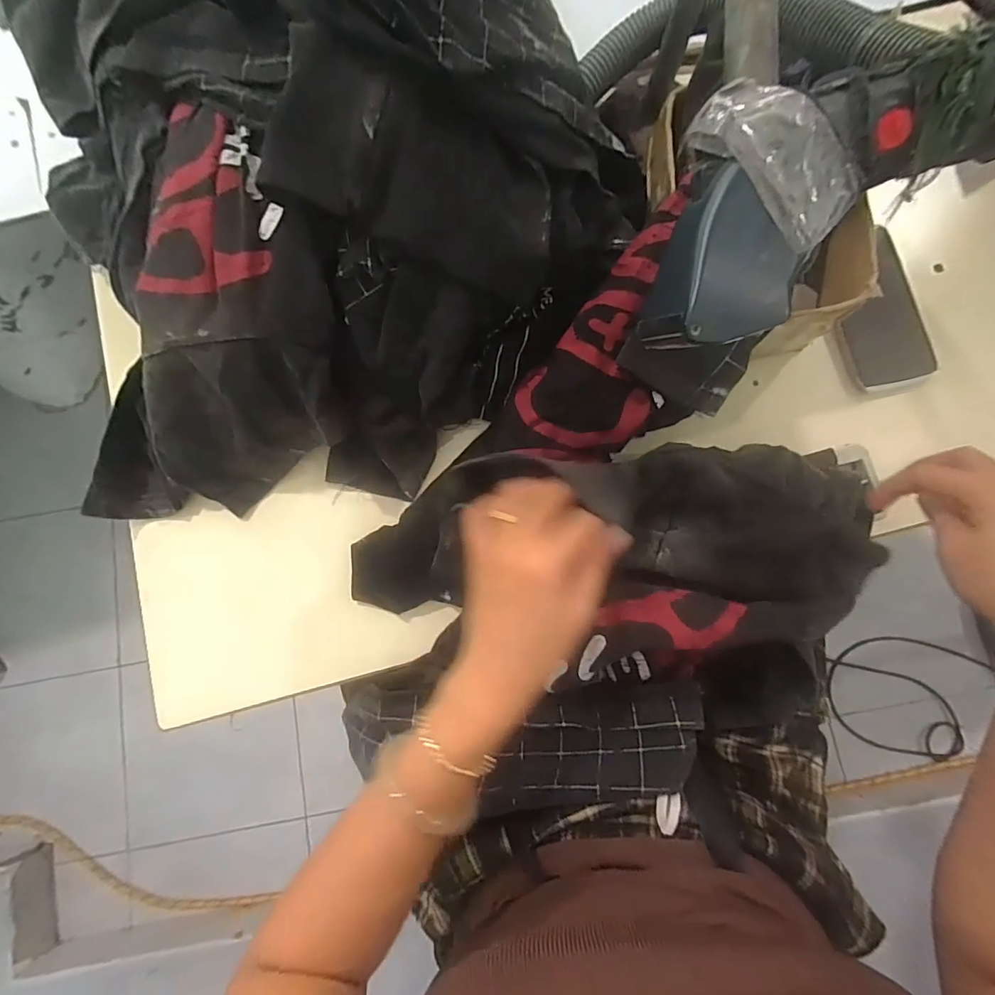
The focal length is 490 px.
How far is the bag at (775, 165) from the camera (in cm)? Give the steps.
Edge pixels: (713, 95), (844, 216)
Actual size ≈ 7.6 cm
Size in pixels = sqrt((844 - 713)^2 + (216 - 95)^2) = 178 px
Depth = focal length * actual size / size in pixels = 490 * 7.6 / 178 = 20.9 cm
